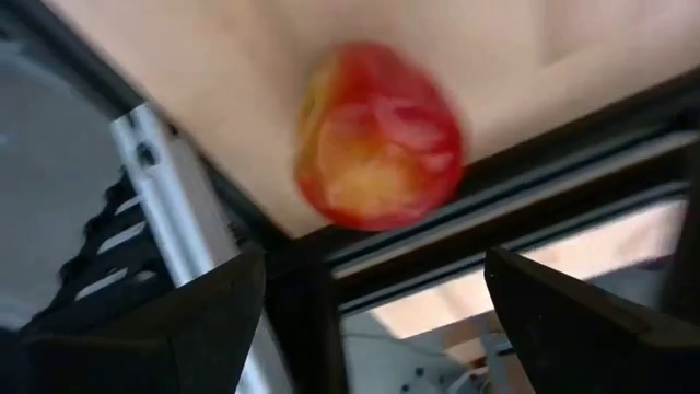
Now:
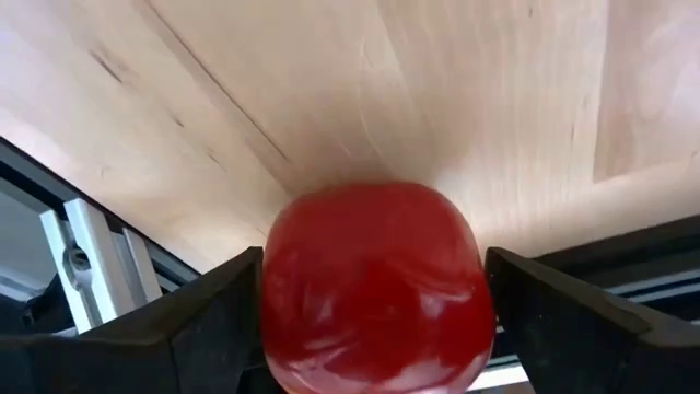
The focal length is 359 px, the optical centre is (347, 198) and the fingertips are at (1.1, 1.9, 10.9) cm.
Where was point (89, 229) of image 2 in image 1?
[155, 128]
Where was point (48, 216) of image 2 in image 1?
[119, 121]
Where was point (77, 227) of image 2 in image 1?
[145, 127]
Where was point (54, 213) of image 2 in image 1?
[124, 118]
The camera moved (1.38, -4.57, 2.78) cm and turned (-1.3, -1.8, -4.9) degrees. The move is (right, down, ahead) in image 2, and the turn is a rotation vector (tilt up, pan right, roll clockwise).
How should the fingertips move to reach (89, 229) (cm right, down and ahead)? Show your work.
In image 1: (155, 128)
Lens distortion: small
Corrected for the turn = (155, 128) rotated by (1.3, 1.8, 4.9) degrees = (175, 105)
Disparity in y = 105 - 229 = -124 px
Pixels from centre = 105 - 198 = -93 px
Depth = (focal length * move down - pixels from centre * move ahead) / disparity = (359 * (-4.57) - (-93) * 2.78) / (-124) = (-1640.63 - (-258.54)) / (-124) = -1382.09 / (-124) = 11.1 cm
Right of the camera = (x - centre x) * depth / focal length = (89 - 347) * 11.1 / 359 = -8.0 cm
Down from the camera = (y - centre y) * depth / focal length = (229 - 198) * 11.1 / 359 = 1.0 cm
From the fingertips = (right, down, depth) - fingertips = (-8.0, 1.0, 11.1) - (1.1, 1.9, 10.9) = (-9.1, -0.9, 0.2) cm
Between the fingers? no
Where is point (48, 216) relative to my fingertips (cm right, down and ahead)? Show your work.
In image 1: (119, 121)
Lens distortion: small
Corrected for the turn = (119, 121) rotated by (1.3, 1.8, 4.9) degrees = (141, 95)
Disparity in y = 95 - 216 = -121 px
Pixels from centre = 95 - 198 = -103 px
Depth = (focal length * move down - pixels from centre * move ahead) / disparity = (359 * (-4.57) - (-103) * 2.78) / (-121) = (-1640.63 - (-286.34)) / (-121) = -1354.29 / (-121) = 11.2 cm
Right of the camera ≈ -9.5 cm
Down from the camera ≈ 0.6 cm
From the fingertips = (right, down, depth) - fingertips = (-9.5, 0.6, 11.2) - (1.1, 1.9, 10.9) = (-10.6, -1.3, 0.3) cm
Between the fingers? no
